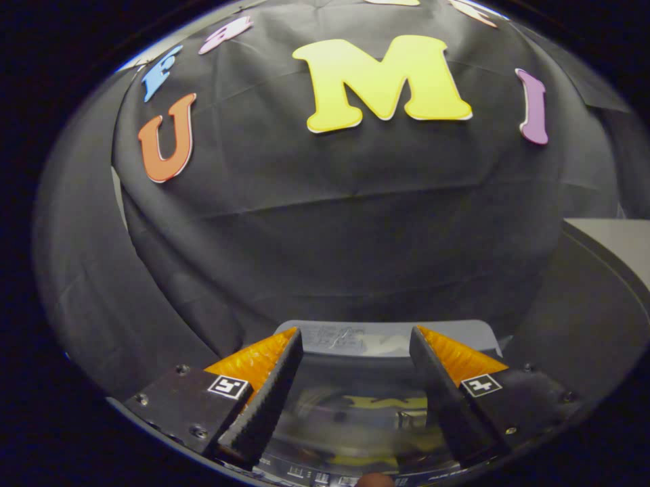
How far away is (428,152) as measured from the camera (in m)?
0.389

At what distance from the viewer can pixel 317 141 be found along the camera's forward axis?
1.415ft

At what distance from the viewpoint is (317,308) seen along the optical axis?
0.678 metres

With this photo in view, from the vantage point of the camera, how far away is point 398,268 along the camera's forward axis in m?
0.544

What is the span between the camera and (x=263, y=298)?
712mm

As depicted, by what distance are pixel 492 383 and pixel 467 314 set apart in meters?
0.694

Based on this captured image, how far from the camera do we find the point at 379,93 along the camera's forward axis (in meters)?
0.343

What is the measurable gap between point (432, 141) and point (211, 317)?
1.090m

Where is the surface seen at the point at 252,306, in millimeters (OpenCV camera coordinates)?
(-278, 265, 751)

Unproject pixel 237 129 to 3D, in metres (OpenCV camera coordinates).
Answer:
(-0.235, -0.327, 0.447)

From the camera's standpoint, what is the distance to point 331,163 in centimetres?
45.0

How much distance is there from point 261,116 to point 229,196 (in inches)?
10.02

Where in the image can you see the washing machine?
(386, 336)

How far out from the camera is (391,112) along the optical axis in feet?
1.184

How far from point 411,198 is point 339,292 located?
0.363 meters

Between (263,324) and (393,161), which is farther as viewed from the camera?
(263,324)

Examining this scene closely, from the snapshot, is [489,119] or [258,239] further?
[258,239]

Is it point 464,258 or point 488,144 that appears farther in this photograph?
point 464,258
